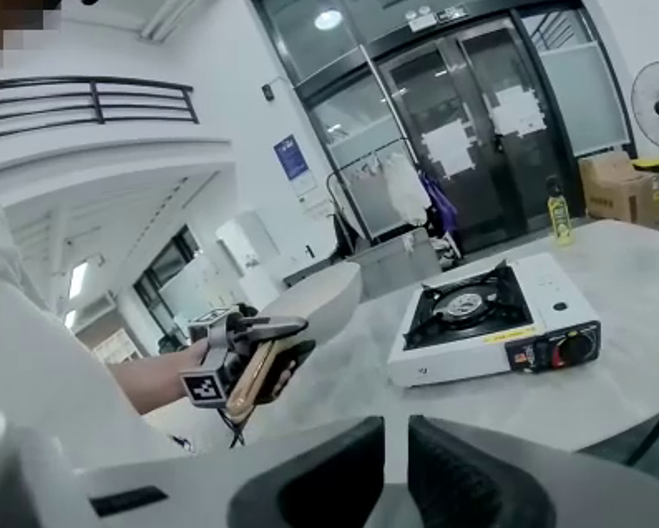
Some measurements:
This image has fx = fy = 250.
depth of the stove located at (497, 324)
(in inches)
Approximately 12.0 in
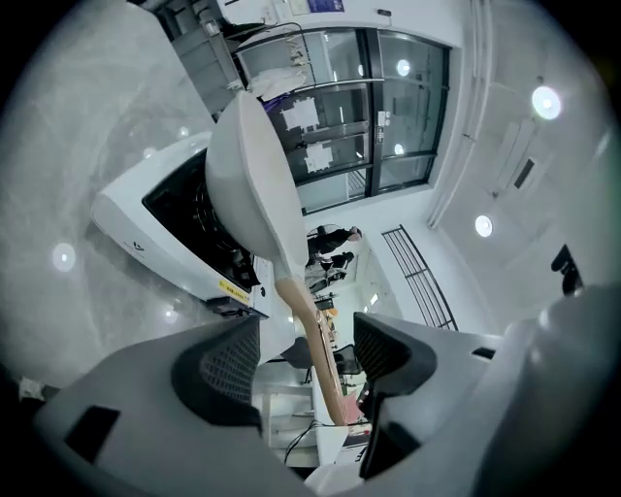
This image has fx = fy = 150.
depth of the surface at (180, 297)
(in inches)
Approximately 7.3 in
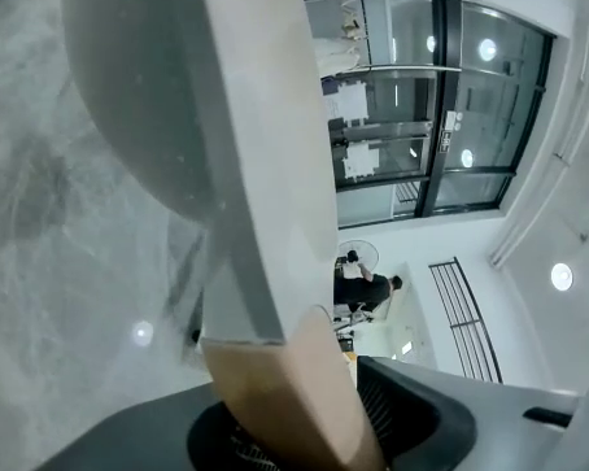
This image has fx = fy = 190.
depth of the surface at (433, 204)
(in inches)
Approximately 122.7 in
